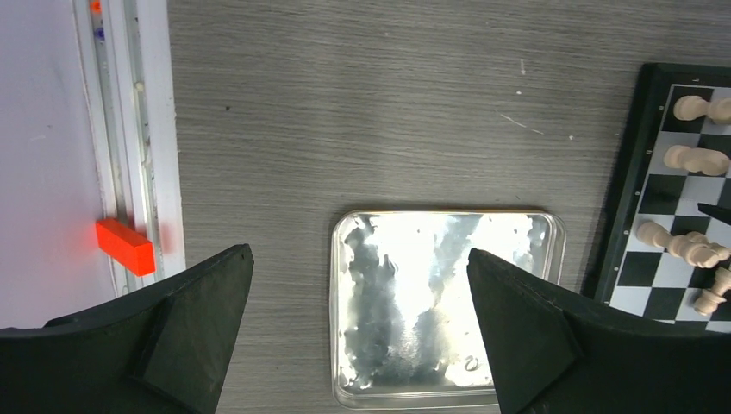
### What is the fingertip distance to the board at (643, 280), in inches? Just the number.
11.2

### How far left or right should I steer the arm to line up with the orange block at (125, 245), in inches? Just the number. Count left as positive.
7.2

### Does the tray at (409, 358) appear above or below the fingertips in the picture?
below

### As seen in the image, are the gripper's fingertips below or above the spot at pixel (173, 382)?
above

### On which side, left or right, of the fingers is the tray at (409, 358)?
right

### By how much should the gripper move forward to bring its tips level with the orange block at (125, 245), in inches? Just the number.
3.2

